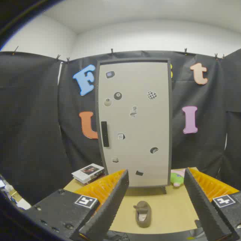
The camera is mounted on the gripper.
1. I want the depth gap: how far behind the plush toy seen at (176, 177) is the book seen at (88, 173)? In centimeters, please.
12.4 cm
2. 200 cm: is the spot at (145, 198) farther than that from the camera? (Y/N)
N
3. Can you measure the table seen at (168, 211) to the shoe cabinet seen at (134, 122)? In centimeters, please.
63.9 cm
4. What's nearer the camera in this picture, the spot at (142, 42) or the shoe cabinet seen at (134, 122)?
The shoe cabinet seen at (134, 122)
5. Distance, the plush toy seen at (176, 177) to the book seen at (88, 173)? In centimeters, please.
68.8 cm
6. How far is the spot at (142, 42) away from the spot at (193, 105)? In centimeters, please.
99.8 cm
